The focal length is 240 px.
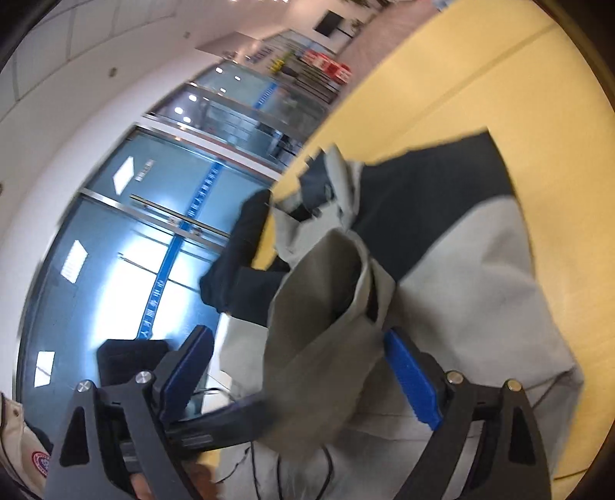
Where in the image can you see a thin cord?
(330, 469)

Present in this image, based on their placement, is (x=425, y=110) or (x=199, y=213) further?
(x=199, y=213)

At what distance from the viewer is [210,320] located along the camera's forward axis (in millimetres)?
1732

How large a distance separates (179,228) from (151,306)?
0.66 metres

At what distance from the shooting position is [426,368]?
0.07 metres

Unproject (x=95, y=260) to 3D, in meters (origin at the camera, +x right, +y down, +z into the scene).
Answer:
(-1.560, -0.012, 1.367)

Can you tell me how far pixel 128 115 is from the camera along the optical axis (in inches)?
66.17

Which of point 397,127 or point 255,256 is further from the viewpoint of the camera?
point 255,256

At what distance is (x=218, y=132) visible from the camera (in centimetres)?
248.5

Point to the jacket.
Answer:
[481, 289]

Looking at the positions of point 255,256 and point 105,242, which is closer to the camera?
point 255,256

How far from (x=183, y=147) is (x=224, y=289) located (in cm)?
203.8

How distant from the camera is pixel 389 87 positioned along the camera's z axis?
0.34 meters

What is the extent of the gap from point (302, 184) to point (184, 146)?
2204 millimetres

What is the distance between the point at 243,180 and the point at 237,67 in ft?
7.93

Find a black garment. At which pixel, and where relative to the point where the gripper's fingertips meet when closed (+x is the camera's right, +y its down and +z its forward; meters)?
[246, 254], offset (-0.155, -0.061, 0.608)

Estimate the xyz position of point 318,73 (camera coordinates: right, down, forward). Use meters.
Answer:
(0.391, -3.194, 3.043)

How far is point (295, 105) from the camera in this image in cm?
310.2

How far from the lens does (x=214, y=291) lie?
760 mm

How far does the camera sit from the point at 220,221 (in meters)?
2.00
